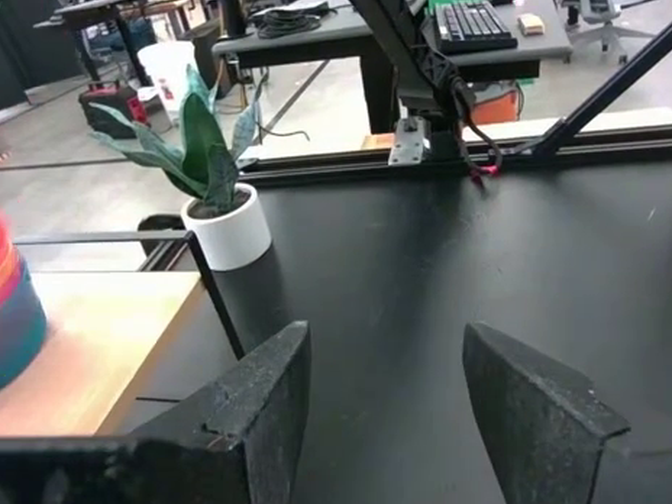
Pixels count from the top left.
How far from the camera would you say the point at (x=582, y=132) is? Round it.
71 centimetres
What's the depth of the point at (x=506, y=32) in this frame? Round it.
98 centimetres
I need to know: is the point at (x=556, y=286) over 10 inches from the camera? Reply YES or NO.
YES
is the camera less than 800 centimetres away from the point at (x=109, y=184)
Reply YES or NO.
YES
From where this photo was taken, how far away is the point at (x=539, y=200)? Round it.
60 centimetres
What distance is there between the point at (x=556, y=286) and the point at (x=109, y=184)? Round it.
324 centimetres
